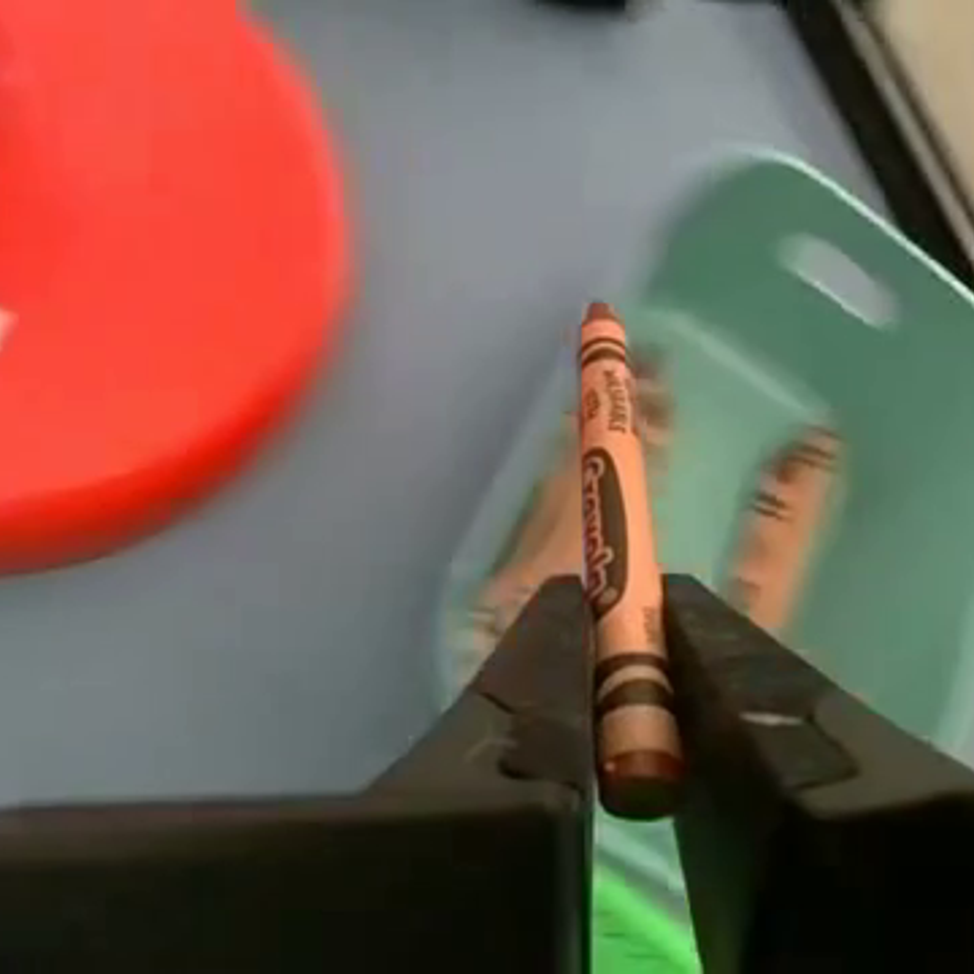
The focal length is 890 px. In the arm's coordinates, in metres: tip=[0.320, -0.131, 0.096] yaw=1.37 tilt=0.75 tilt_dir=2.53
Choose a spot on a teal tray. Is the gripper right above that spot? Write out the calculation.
Teal tray: pixel (894, 464)
Going straight down, the gripper lands at: (429, 696)
Offset right in the image: about 0.125 m
Offset up in the image: about 0.065 m
Image right, in the arm's axes = (cos(yaw), sin(yaw)) = (cos(1.37), sin(1.37)) = (0.199, 0.980)
Image up, in the arm's axes = (-sin(yaw), cos(yaw)) = (-0.980, 0.199)
Move = offset right * image right + offset up * image up = 0.125 * (0.199, 0.980) + 0.065 * (-0.980, 0.199) = (-0.039, 0.135) m
Target = tip + move = (0.320, -0.131) + (-0.039, 0.135) = (0.281, 0.004) m
Length of the move = sqrt((-0.039)^2 + 0.135^2) = 0.141 m
Lined up (within 0.02 m)? 0.141 >= 0.02, so no
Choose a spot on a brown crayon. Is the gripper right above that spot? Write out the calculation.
Brown crayon: pixel (604, 488)
Going straight down, the gripper lands at: (429, 696)
Offset right in the image: about -0.002 m
Offset up in the image: about 0.019 m
Image right, in the arm's axes = (cos(yaw), sin(yaw)) = (cos(1.37), sin(1.37)) = (0.199, 0.980)
Image up, in the arm's axes = (-sin(yaw), cos(yaw)) = (-0.980, 0.199)
Move = offset right * image right + offset up * image up = -0.002 * (0.199, 0.980) + 0.019 * (-0.980, 0.199) = (-0.019, 0.002) m
Target = tip + move = (0.320, -0.131) + (-0.019, 0.002) = (0.301, -0.129) m
Length of the move = sqrt((-0.019)^2 + 0.002^2) = 0.019 m
Lined up (within 0.02 m)? 0.019 < 0.02, so yes
